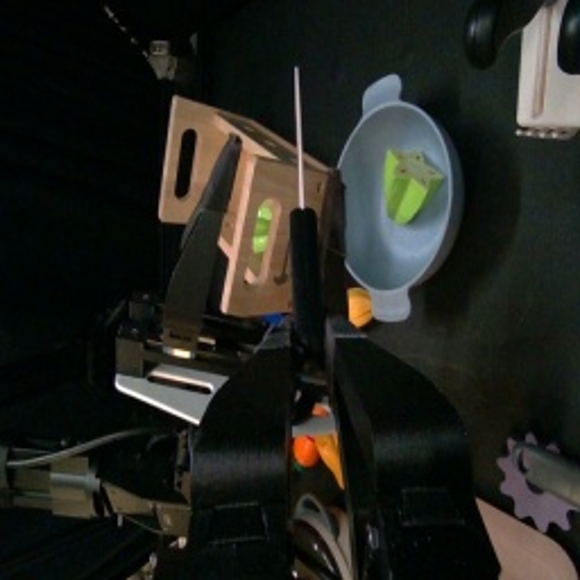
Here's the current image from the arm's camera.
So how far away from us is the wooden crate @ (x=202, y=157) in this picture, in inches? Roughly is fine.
21 in
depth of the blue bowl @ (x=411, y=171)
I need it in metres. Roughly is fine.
0.32 m
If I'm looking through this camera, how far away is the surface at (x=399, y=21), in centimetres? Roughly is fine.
37 cm
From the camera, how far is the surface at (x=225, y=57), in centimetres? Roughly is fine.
66 cm
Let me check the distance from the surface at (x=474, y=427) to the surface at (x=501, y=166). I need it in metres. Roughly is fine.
0.17 m
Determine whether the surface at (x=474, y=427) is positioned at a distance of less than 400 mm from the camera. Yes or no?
Yes
